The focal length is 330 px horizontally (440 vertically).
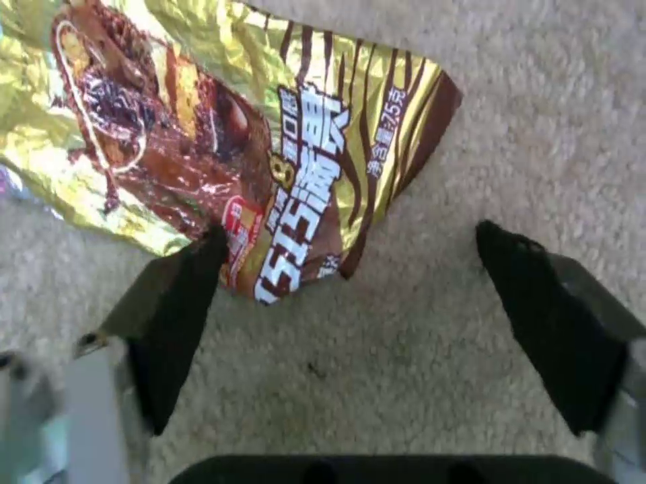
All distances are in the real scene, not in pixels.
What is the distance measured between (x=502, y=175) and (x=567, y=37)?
0.045 metres

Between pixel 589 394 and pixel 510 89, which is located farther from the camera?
pixel 510 89

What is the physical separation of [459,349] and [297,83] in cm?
8.0

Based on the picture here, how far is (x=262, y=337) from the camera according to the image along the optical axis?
0.106 m

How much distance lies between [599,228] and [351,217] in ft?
0.270

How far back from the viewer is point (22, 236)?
0.366ft

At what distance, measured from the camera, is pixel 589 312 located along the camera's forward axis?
0.076 metres

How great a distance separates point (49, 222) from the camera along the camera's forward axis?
112mm

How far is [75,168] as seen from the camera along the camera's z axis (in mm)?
108

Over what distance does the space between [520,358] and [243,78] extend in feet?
0.363

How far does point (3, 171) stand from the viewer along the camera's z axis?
11.2cm

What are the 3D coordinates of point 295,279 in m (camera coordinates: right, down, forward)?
(-0.009, 0.008, 0.101)

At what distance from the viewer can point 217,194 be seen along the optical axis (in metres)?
0.105

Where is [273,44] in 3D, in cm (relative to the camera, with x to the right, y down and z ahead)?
(-1.5, -4.6, 9.9)

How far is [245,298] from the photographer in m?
0.107

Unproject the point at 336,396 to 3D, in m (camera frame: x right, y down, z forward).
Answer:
(0.004, 0.037, 0.104)

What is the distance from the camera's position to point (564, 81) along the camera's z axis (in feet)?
0.365

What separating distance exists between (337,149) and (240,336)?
0.055 m

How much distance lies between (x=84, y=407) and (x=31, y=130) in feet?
0.288

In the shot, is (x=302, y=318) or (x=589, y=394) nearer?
(x=589, y=394)

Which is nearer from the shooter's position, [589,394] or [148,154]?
[589,394]
